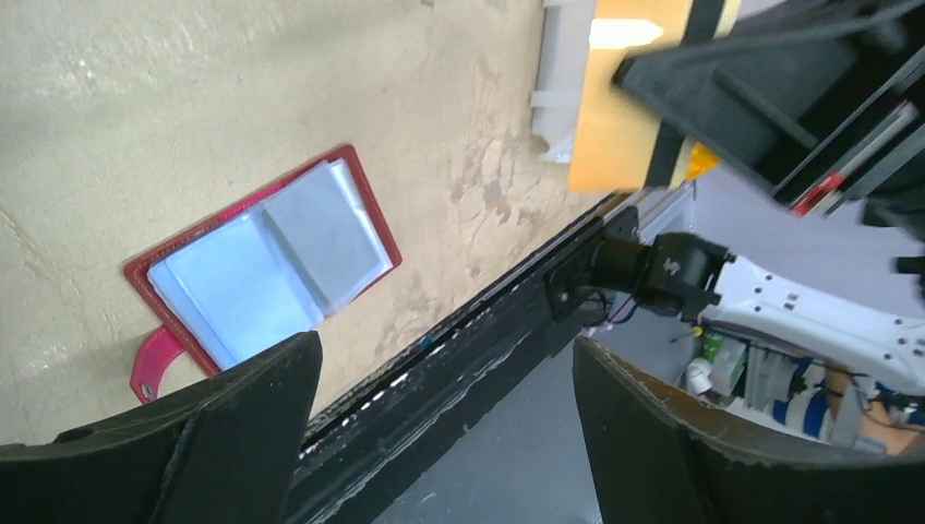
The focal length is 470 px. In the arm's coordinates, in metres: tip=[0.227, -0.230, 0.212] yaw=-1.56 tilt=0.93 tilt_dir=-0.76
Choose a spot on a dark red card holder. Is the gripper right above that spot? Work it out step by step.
Dark red card holder: pixel (171, 338)
Spot straight below the gripper: (237, 251)
Error right in the picture ≈ -0.040 m
Error up in the picture ≈ -0.050 m
Picture right, in the arm's axes = (cos(yaw), sin(yaw)) = (cos(-1.56), sin(-1.56)) = (0.011, -1.000)
Picture up, in the arm's axes = (-sin(yaw), cos(yaw)) = (1.000, 0.011)
Move = error right * picture right + error up * picture up = -0.040 * (0.011, -1.000) + (-0.050) * (1.000, 0.011) = (-0.050, 0.039) m
New position = tip + move = (0.227, -0.230) + (-0.050, 0.039) = (0.177, -0.191) m
Distance to move = sqrt((-0.050)^2 + 0.039^2) = 0.063 m
Lined up (within 0.02 m)? 0.063 >= 0.02, so no
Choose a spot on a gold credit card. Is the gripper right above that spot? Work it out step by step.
Gold credit card: pixel (631, 152)
Spot straight below the gripper: (237, 251)
Error right in the picture ≈ 0.095 m
Error up in the picture ≈ 0.060 m
Picture right, in the arm's axes = (cos(yaw), sin(yaw)) = (cos(-1.56), sin(-1.56)) = (0.011, -1.000)
Picture up, in the arm's axes = (-sin(yaw), cos(yaw)) = (1.000, 0.011)
Move = error right * picture right + error up * picture up = 0.095 * (0.011, -1.000) + 0.060 * (1.000, 0.011) = (0.061, -0.094) m
New position = tip + move = (0.227, -0.230) + (0.061, -0.094) = (0.288, -0.324) m
Distance to move = sqrt(0.061^2 + (-0.094)^2) = 0.112 m
Lined up (within 0.02 m)? 0.112 >= 0.02, so no
